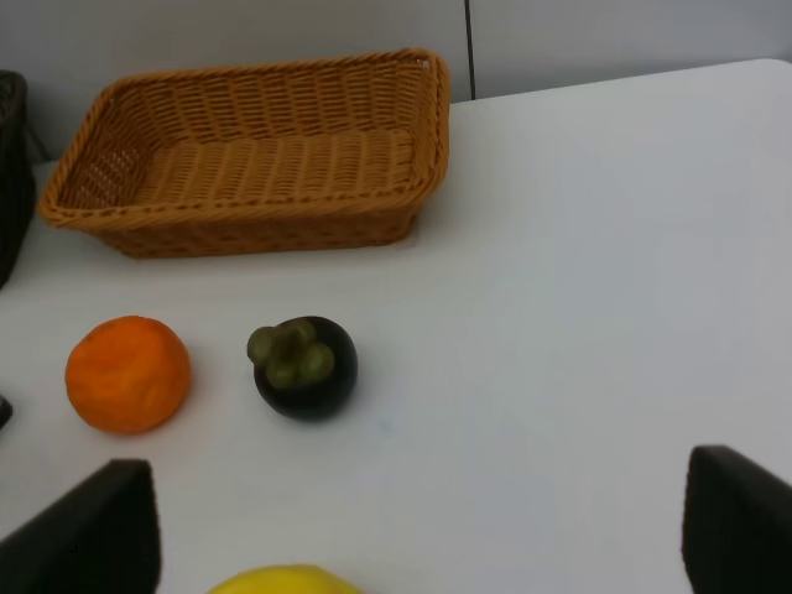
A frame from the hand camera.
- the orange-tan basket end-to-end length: 29.3 centimeters
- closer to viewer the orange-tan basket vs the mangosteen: The mangosteen
